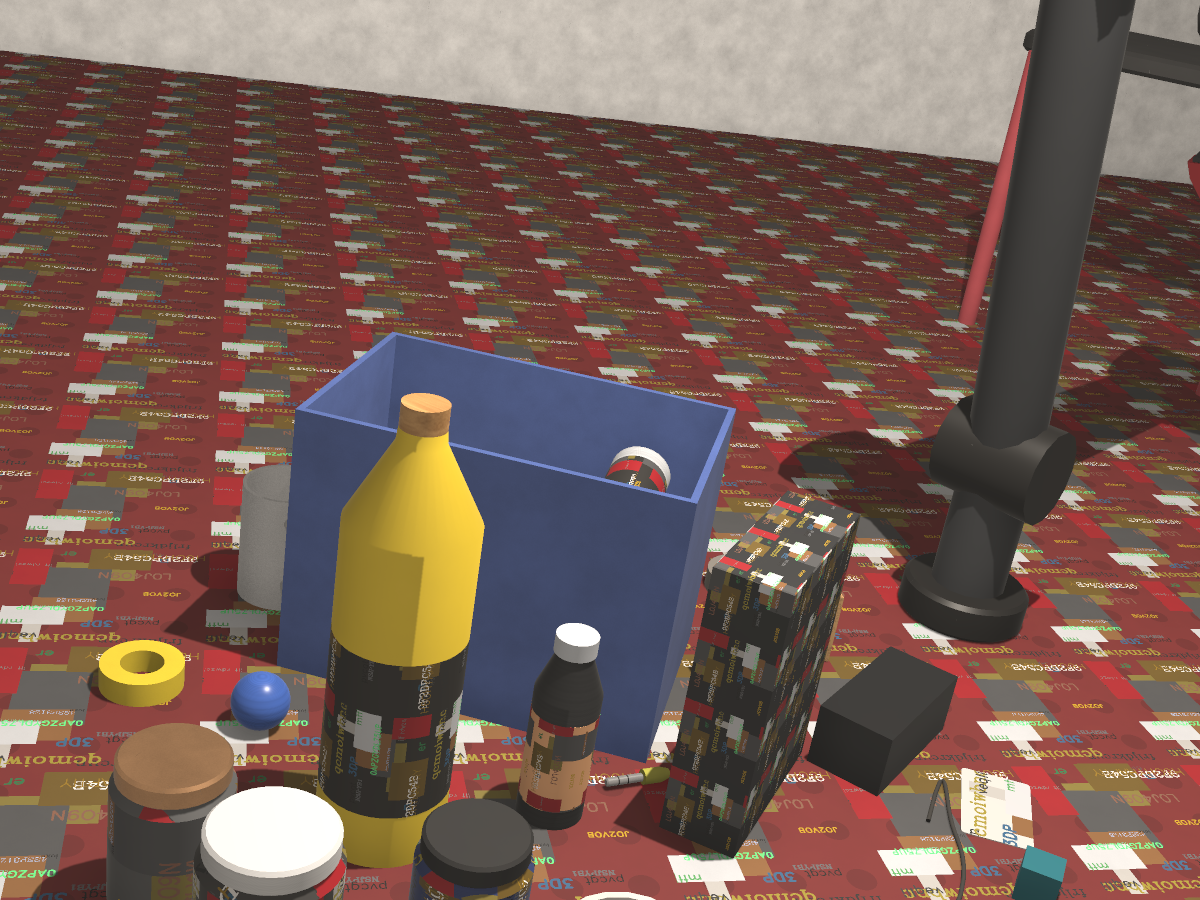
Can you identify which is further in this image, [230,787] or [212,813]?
[230,787]

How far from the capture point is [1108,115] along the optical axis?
112.3cm

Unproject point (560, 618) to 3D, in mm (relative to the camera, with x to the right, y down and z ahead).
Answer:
(-29, 124, 1052)

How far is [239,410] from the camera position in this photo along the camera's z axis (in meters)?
1.563

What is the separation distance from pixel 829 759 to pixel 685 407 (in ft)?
0.996

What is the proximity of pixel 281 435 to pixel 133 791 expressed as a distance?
74.4 cm

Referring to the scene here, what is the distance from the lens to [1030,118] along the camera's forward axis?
3.727 feet

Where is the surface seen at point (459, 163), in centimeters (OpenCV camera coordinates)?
(-27.6, -56.3, 280.9)

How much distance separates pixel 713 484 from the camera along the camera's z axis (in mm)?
1113

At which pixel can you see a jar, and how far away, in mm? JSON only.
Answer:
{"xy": [270, 848], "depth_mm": 714}

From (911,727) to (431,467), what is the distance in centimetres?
47.0

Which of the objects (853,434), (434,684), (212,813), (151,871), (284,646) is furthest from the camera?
(853,434)

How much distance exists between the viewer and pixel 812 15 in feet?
11.463

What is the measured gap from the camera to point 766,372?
6.379 ft

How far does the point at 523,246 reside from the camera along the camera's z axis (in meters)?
2.334

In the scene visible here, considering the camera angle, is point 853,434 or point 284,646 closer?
point 284,646

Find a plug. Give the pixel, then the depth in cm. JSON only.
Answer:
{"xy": [641, 777], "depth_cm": 105.1}

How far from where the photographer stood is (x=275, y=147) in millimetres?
2700

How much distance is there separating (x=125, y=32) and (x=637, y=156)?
46.20 inches
